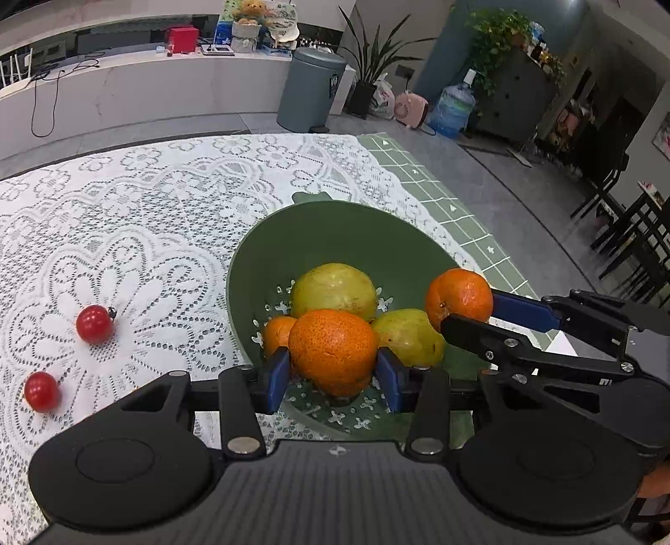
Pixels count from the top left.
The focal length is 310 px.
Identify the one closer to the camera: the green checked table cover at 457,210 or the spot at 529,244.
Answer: green checked table cover at 457,210
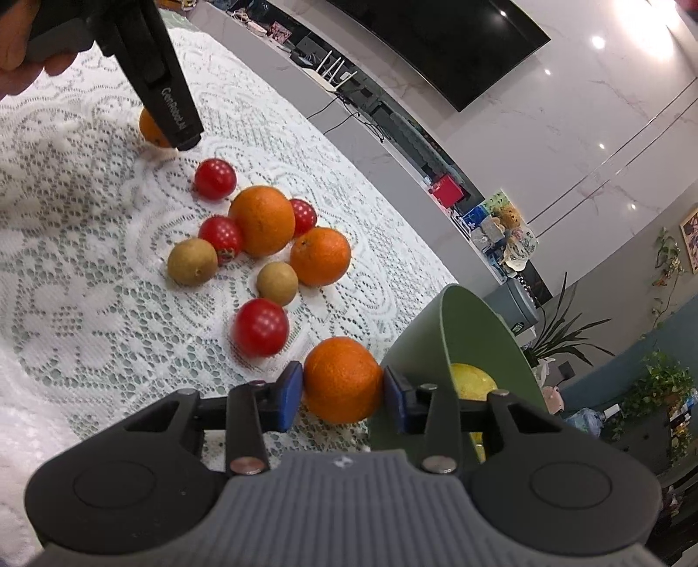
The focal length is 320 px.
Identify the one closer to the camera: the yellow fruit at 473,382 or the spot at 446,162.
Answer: yellow fruit at 473,382
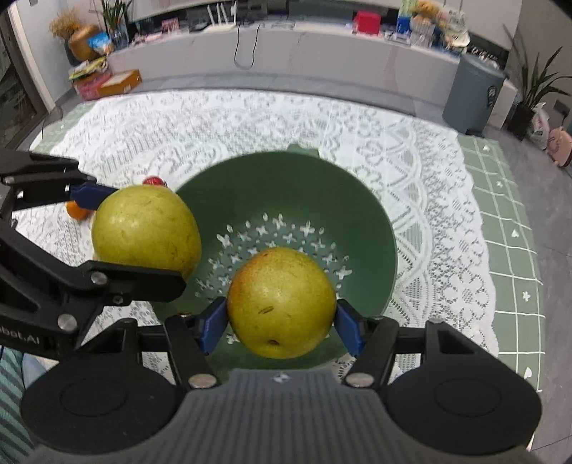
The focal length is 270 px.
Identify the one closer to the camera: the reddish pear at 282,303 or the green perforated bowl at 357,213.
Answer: reddish pear
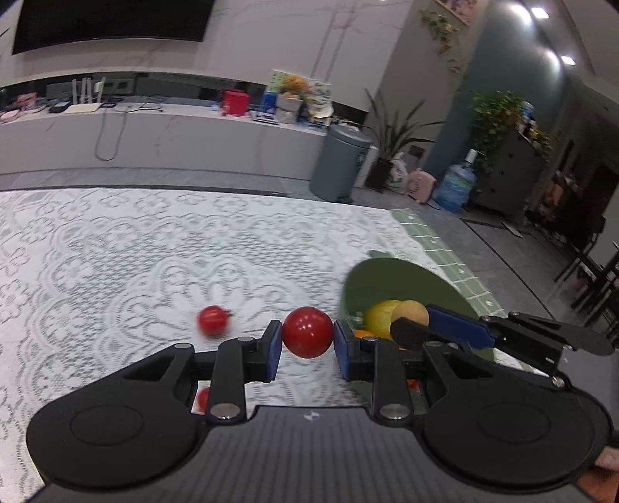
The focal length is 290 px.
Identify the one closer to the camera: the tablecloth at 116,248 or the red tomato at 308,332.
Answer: red tomato
